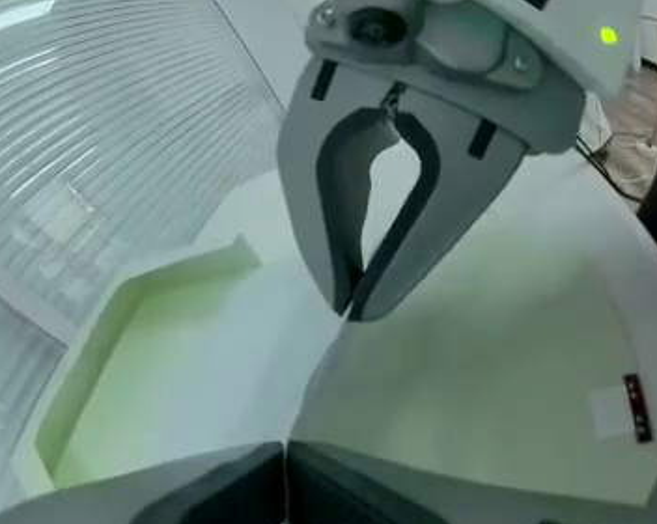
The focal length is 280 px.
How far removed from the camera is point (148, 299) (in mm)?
328

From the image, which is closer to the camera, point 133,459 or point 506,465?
point 506,465

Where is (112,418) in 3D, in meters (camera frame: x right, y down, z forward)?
(-0.217, 0.156, 0.205)

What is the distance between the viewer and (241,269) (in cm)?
28.5

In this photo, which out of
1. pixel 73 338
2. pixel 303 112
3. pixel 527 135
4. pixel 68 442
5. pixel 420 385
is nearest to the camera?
pixel 527 135

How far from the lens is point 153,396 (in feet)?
0.682

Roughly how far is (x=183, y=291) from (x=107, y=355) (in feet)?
0.454

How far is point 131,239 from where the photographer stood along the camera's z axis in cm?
41.2

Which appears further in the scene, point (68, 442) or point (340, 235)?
point (68, 442)

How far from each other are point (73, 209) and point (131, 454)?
370mm

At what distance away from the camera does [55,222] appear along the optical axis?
0.297 metres

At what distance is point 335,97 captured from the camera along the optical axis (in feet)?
0.353

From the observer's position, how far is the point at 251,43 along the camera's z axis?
874 millimetres

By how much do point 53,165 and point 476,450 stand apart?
0.573 metres

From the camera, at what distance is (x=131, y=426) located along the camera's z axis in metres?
0.191

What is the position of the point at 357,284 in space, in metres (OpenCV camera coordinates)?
(0.013, 0.010, 0.127)

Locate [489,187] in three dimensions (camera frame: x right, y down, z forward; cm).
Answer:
(5.8, -2.7, 9.6)

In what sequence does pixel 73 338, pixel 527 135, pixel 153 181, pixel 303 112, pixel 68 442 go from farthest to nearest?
pixel 153 181 → pixel 73 338 → pixel 68 442 → pixel 303 112 → pixel 527 135

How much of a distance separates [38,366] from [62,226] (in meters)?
0.206

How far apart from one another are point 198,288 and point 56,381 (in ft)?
0.675

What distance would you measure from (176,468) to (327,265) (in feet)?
0.320

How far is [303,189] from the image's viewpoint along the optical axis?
0.120 metres
